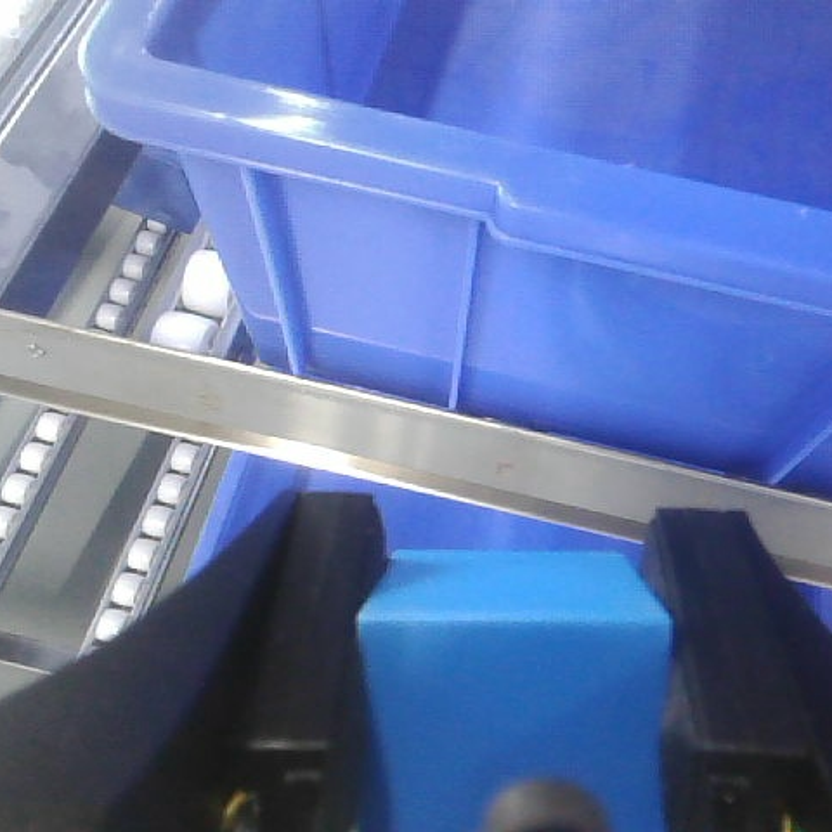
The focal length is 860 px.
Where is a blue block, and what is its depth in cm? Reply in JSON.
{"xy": [515, 663], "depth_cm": 9.3}
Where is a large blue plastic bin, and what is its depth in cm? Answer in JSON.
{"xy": [746, 238], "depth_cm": 21.7}
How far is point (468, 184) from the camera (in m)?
0.220
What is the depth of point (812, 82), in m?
0.500
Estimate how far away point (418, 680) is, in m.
0.093
